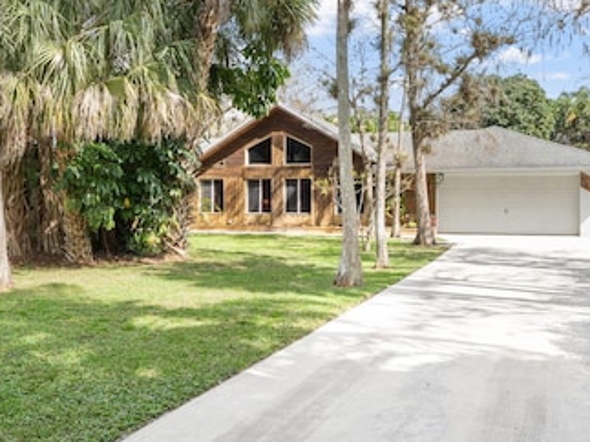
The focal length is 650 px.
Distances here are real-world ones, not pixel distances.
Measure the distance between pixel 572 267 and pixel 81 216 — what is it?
1085 cm

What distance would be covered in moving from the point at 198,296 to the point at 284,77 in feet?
23.0

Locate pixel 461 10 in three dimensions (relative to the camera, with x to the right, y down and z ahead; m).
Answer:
(3.97, -5.04, 15.32)

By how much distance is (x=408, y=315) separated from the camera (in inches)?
340

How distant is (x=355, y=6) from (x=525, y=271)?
261 inches

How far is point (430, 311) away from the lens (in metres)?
8.92

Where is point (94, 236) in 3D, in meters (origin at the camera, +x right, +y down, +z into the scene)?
(-4.85, 0.37, 15.75)

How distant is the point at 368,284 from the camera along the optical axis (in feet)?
38.3

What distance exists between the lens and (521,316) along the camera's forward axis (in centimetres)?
851

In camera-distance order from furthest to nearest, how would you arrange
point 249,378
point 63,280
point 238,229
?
point 238,229
point 63,280
point 249,378

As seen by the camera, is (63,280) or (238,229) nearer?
(63,280)

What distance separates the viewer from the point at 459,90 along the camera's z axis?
55.0 ft

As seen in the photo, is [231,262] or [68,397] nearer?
[68,397]

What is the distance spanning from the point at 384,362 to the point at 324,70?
10.8m

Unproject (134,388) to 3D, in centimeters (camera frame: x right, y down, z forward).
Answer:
(-130, 136, 533)

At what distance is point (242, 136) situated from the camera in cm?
2664

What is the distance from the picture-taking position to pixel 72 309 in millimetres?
9171

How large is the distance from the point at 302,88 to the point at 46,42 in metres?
19.5

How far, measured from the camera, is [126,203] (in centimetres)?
1419

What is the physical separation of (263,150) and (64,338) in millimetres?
19864

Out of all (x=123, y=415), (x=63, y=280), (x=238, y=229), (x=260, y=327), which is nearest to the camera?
(x=123, y=415)

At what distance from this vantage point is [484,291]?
1087 centimetres

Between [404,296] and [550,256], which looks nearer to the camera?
[404,296]
